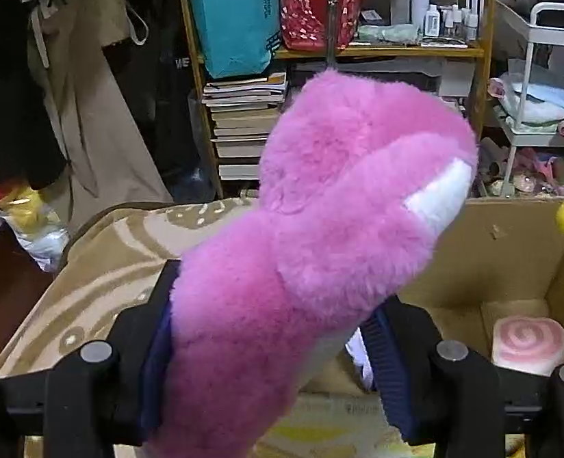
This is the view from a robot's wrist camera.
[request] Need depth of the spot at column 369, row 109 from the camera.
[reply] It's roughly 3.4 in from the lens.
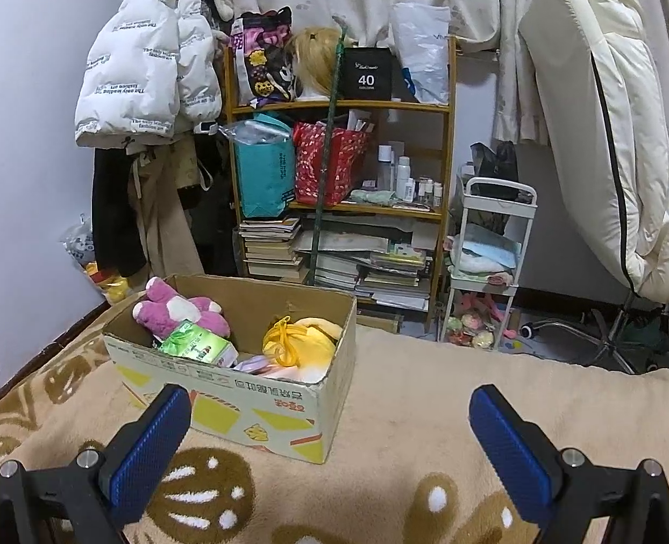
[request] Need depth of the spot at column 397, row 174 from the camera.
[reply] It's roughly 40.5 in from the lens.
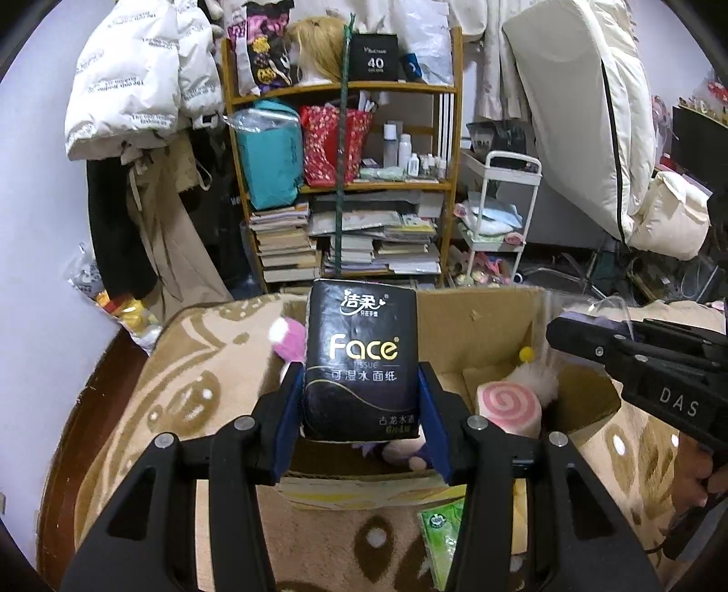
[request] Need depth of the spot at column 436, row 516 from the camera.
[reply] It's roughly 6.0 in from the lens.
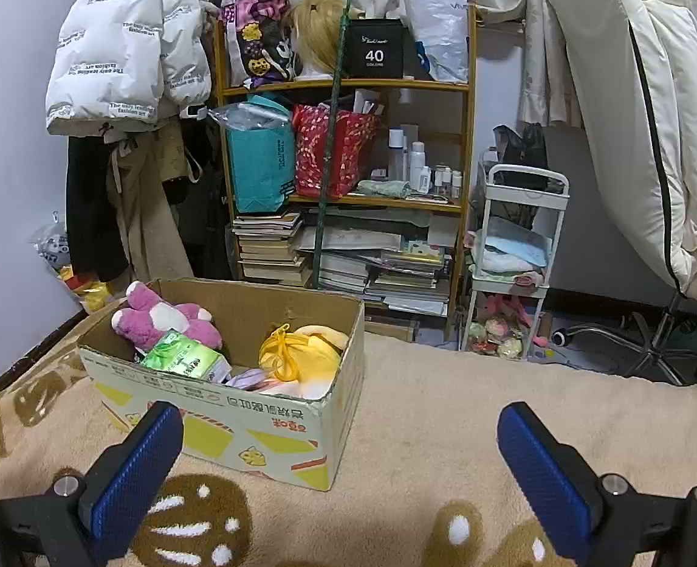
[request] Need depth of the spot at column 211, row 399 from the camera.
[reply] It's roughly 9.8 in from the lens.
